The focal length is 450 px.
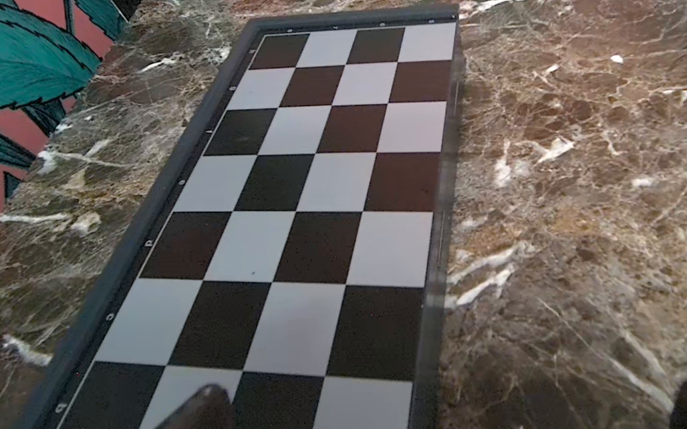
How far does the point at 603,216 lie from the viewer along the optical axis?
17.8 cm

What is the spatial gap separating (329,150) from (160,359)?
0.294ft

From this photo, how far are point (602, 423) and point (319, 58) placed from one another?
19.5 centimetres

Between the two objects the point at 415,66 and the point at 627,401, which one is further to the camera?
the point at 415,66

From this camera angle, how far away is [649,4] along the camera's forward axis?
23.3cm

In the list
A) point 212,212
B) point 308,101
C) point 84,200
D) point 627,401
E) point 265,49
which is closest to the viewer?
point 627,401

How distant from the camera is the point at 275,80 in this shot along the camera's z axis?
9.26 inches

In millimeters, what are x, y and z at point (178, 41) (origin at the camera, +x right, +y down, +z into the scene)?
(-118, -121, 356)

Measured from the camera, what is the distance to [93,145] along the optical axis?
0.313m

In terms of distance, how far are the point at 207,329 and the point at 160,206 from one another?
0.205 feet

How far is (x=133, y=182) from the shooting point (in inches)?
11.10

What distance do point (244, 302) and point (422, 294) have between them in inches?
2.43

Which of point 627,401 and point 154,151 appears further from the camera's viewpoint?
point 154,151

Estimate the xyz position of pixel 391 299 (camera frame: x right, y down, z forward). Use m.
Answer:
(0.017, 0.026, 0.154)

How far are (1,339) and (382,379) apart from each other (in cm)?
19.3

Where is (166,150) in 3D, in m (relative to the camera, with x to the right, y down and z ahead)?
(-0.098, -0.037, 0.290)

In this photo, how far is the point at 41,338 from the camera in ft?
0.797

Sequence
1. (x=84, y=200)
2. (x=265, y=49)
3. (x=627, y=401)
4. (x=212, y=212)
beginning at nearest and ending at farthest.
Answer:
(x=627, y=401) → (x=212, y=212) → (x=265, y=49) → (x=84, y=200)

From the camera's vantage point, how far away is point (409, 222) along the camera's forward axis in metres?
0.166

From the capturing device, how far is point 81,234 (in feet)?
0.892

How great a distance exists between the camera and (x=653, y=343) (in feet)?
0.490

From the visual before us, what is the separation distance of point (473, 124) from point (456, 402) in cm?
12.7

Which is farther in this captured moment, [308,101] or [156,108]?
[156,108]
